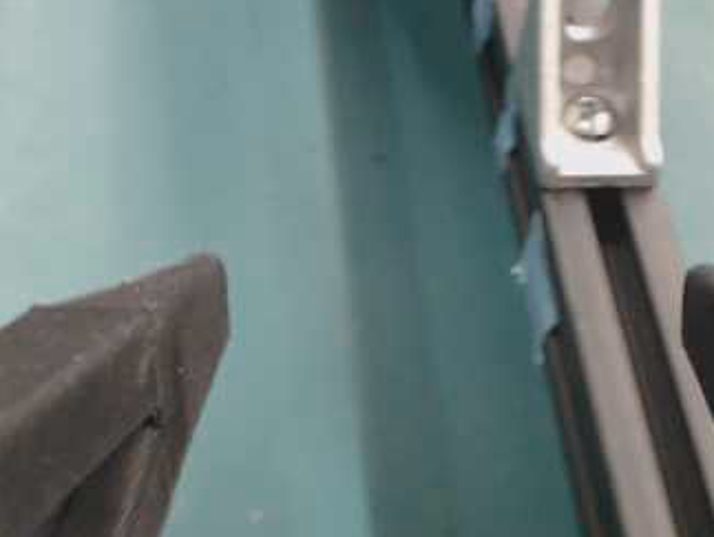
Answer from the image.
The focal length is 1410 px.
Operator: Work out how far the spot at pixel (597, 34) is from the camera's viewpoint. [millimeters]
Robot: It's roughly 224 mm from the lens.
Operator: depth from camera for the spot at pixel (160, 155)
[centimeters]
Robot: It's 26.5 cm away.
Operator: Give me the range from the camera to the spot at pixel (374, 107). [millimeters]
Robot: That's 277 mm.
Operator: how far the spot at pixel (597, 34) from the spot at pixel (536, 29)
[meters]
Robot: About 0.013 m apart.
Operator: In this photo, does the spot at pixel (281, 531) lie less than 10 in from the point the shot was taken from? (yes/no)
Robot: yes
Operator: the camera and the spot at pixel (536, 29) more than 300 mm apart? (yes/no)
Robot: no
